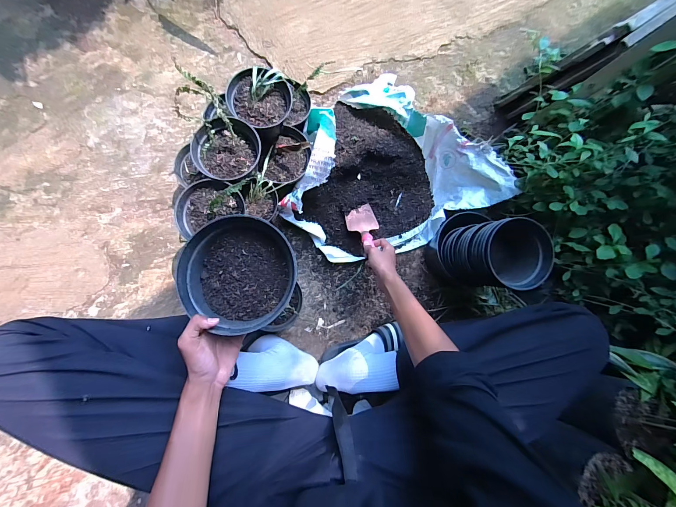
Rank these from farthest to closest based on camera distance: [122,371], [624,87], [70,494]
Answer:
[70,494], [624,87], [122,371]

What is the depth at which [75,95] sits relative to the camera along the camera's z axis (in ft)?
2.419

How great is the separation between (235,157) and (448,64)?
72.5 cm

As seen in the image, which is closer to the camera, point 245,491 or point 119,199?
point 245,491

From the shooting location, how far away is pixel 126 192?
740 mm

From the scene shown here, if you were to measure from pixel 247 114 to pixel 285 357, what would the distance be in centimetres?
51.6

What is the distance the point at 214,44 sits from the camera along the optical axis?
0.811 metres

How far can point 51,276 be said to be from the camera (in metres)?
0.685

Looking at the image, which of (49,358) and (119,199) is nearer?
(49,358)

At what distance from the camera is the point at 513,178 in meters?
0.685

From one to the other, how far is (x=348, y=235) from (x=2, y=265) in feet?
2.627

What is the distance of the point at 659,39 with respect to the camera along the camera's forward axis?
21.30 inches

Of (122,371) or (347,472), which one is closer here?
(347,472)

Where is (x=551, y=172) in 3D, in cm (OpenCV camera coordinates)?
(42.6, -16.0, 59.0)

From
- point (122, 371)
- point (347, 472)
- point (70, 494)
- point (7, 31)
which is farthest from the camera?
point (7, 31)

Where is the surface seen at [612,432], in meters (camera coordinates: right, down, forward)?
(0.539, 0.353, 0.586)

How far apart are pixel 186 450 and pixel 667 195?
89.9 centimetres

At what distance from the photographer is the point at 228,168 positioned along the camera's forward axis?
60.2 centimetres

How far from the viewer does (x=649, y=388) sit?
597 millimetres

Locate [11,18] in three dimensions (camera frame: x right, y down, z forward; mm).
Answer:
(-804, -577, 720)

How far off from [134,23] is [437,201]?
944 mm

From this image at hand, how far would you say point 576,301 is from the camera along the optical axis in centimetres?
66.6

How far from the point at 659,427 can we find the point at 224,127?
3.428 ft
